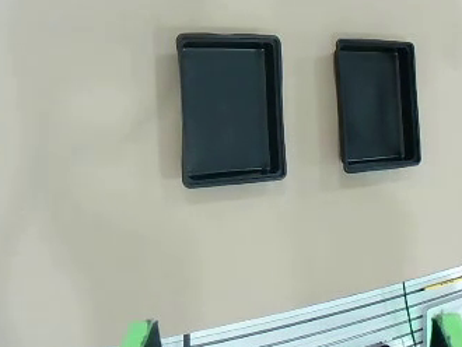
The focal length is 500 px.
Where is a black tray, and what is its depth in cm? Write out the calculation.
Pixel: (231, 74)
Edge pixels: (228, 35), (234, 183)
Span in the image = √((234 − 228)² + (183 − 35)²) = 148 px
Real span ≈ 18.9 cm
Distance = focal length × real span ÷ span in the image = 500 × 18.9 ÷ 148 = 63.9 cm
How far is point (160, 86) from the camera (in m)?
0.612
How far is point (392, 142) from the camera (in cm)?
76.7
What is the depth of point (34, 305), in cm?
55.9
